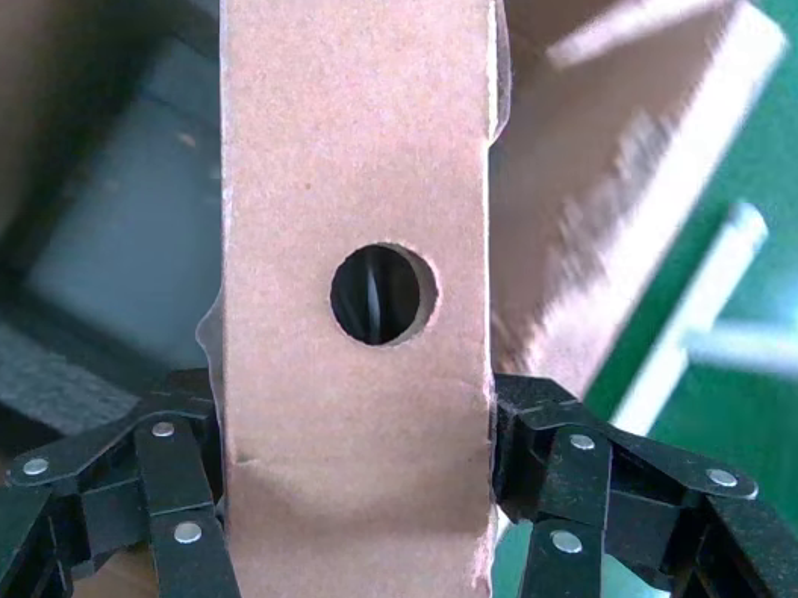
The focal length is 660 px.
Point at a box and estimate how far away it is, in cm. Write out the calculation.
Location: (361, 188)
Opposite edges: (221, 298), (488, 303)
Size in the image = √((488 − 221)² + (303 − 298)²) = 267 px
Physical size ≈ 4.9 cm
Distance = focal length × physical size / size in the image = 660 × 4.9 / 267 = 12.1 cm
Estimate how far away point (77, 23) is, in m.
0.427
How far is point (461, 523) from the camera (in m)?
0.124
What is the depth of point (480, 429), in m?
0.124
